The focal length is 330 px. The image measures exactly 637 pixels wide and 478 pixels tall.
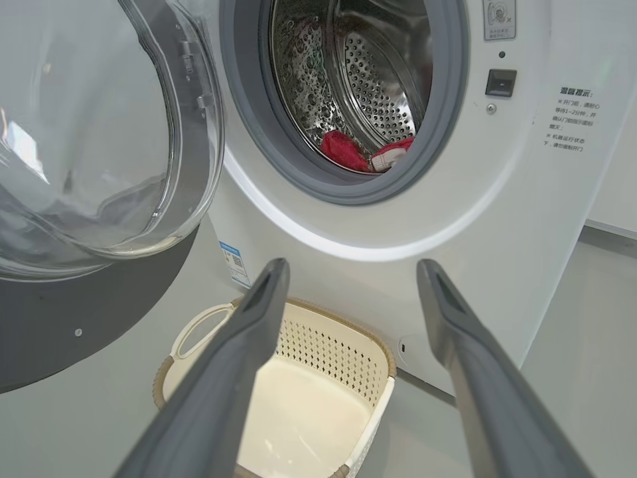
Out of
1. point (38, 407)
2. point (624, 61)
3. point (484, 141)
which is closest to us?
point (624, 61)

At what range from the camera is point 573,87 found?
8.36 inches

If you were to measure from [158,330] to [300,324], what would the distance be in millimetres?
323

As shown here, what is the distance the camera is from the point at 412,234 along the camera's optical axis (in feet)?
1.237

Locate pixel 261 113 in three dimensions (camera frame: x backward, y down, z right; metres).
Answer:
(-0.467, -0.179, -0.082)

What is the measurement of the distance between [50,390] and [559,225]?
2.535 feet

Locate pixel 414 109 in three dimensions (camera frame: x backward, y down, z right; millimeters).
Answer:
(-610, -249, 184)

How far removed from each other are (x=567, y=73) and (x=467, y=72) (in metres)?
0.078

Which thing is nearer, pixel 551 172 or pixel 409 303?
pixel 551 172

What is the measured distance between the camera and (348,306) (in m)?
0.503

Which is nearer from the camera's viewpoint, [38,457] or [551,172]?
[551,172]

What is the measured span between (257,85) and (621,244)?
3.020 feet

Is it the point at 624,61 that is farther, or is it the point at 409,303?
the point at 409,303

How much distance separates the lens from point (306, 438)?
452 millimetres

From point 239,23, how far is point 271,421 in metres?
0.540

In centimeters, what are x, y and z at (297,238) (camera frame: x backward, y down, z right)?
(-49.5, -0.1, -3.2)

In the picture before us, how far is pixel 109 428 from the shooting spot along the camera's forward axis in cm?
49.5

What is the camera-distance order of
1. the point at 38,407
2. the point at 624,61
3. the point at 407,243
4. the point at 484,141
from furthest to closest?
the point at 38,407
the point at 407,243
the point at 484,141
the point at 624,61

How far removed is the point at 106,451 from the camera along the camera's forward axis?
46.7cm

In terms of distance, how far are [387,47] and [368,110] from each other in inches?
4.56

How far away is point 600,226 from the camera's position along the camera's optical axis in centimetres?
71.2

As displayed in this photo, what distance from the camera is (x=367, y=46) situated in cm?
60.1

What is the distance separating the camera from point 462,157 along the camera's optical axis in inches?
11.87
